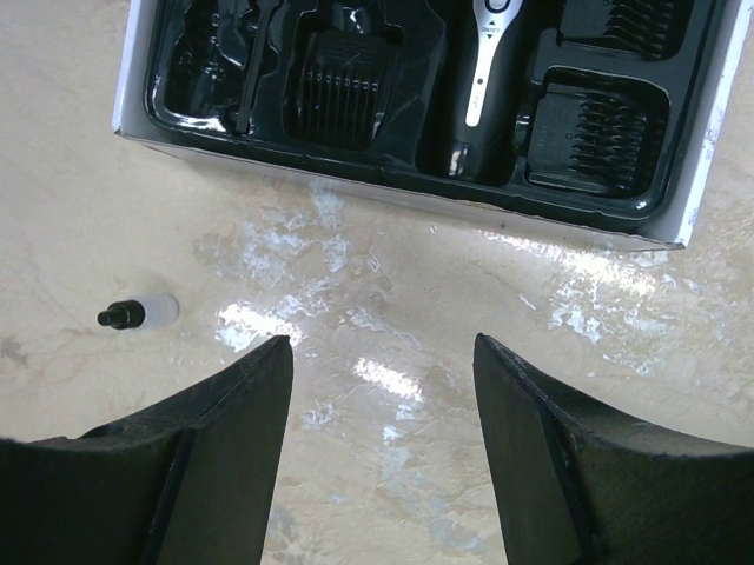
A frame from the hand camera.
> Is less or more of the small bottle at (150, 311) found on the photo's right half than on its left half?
less
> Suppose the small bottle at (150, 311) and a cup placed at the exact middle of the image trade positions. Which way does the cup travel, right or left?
left
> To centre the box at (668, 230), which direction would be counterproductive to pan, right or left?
left
